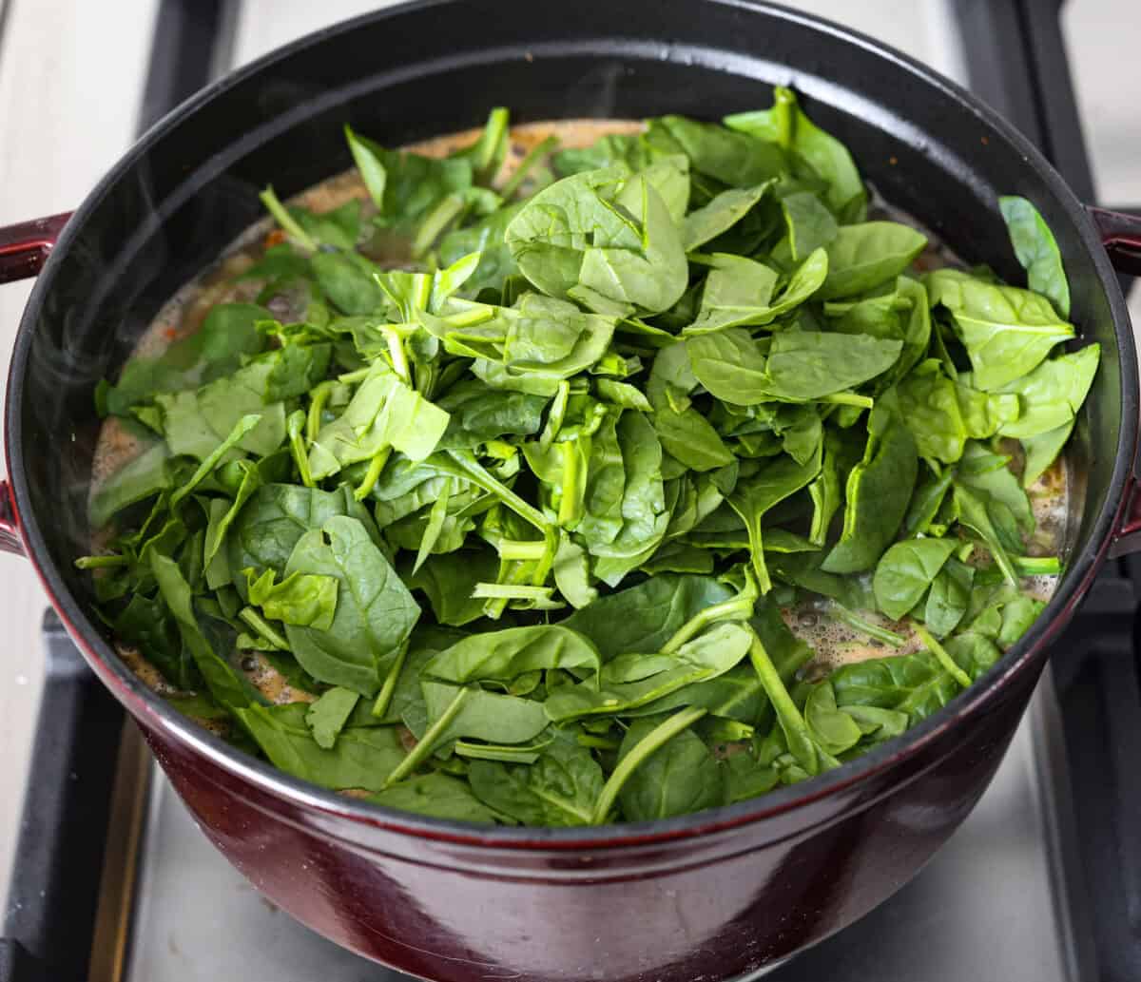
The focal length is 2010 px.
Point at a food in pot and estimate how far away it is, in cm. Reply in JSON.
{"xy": [586, 472], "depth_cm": 44.0}
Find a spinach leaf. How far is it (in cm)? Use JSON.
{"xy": [649, 675], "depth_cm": 44.1}
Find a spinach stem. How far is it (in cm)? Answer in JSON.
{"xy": [788, 714], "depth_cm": 43.5}
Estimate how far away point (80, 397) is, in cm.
49.0
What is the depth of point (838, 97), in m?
0.531
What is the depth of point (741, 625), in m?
0.440
